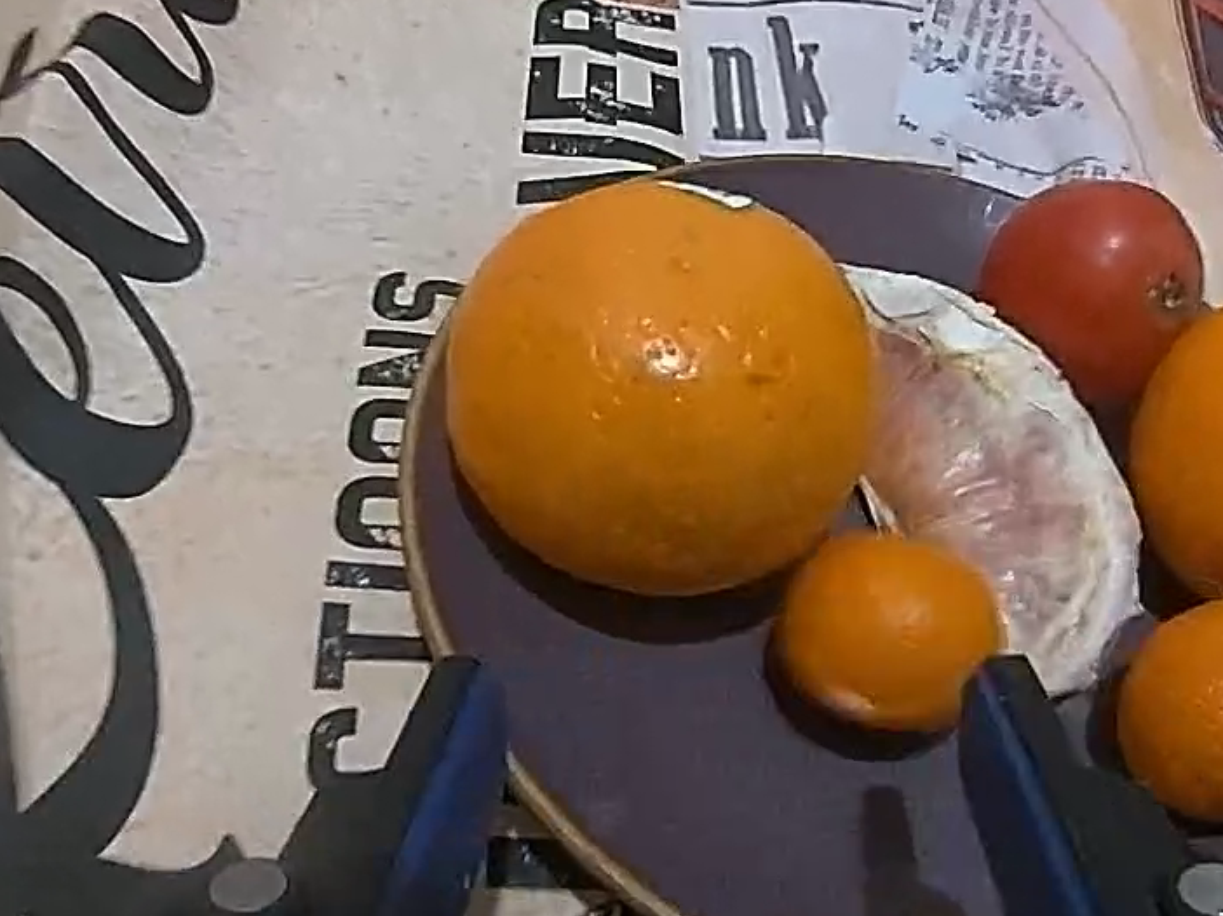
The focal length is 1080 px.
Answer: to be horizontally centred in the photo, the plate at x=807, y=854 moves left.
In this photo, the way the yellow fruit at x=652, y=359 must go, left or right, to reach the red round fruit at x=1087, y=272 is right.
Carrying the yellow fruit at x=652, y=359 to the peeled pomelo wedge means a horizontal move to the right in the frame.
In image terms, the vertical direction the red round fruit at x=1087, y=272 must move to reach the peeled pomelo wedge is down.
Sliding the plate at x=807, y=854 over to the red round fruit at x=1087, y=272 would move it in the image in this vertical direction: up.
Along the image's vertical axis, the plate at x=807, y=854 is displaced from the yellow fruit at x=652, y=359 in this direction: down.
